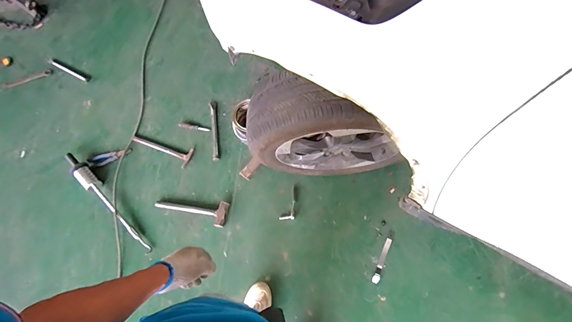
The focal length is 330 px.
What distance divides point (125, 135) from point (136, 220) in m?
0.428

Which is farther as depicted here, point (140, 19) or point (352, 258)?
point (140, 19)

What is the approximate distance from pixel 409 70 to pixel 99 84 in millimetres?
1643

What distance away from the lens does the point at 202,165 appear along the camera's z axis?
1560mm

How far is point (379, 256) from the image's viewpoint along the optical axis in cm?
138.5

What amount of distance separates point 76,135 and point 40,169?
0.211 metres

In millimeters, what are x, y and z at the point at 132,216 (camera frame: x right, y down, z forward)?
(-681, 248, 1495)

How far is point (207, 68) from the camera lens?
5.755 feet

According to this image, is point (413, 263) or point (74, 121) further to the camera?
point (74, 121)

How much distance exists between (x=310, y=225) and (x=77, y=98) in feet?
4.412

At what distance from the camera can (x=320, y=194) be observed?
4.883 ft

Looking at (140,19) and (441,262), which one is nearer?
(441,262)

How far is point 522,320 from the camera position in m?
1.347

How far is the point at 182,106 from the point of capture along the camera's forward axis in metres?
1.688

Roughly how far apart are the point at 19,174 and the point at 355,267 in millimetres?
1556

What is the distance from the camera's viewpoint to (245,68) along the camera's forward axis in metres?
1.763

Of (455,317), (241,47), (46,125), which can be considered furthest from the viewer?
(46,125)

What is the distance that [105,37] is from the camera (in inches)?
72.84

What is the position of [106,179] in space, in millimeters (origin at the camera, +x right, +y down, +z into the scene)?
(-814, 86, 1540)

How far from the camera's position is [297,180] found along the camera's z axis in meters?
1.512

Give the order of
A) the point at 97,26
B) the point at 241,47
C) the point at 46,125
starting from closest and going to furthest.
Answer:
1. the point at 241,47
2. the point at 46,125
3. the point at 97,26

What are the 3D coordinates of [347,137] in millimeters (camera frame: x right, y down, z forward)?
(206, -78, 1085)

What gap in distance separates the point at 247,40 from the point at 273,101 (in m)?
0.201
